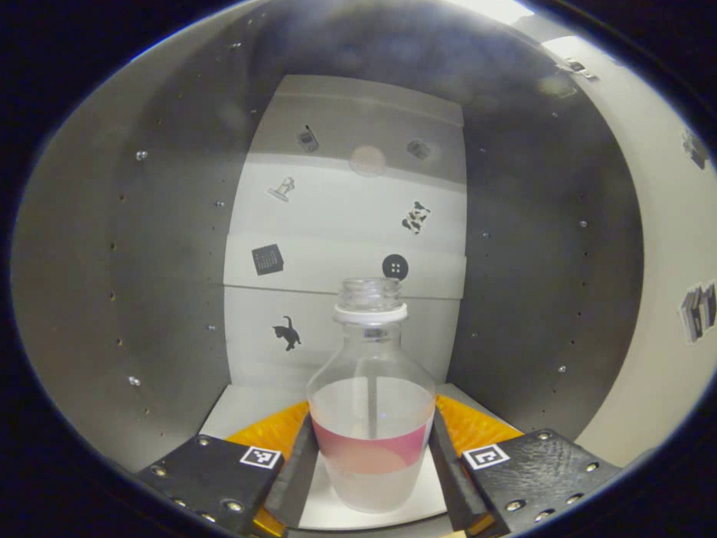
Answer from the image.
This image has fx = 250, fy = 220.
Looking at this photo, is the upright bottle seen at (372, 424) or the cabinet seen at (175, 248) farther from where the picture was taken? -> cabinet
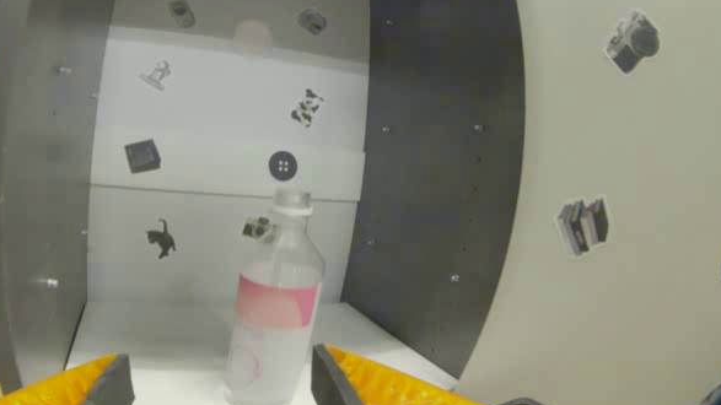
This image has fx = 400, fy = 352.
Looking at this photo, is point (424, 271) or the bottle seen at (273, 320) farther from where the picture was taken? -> point (424, 271)
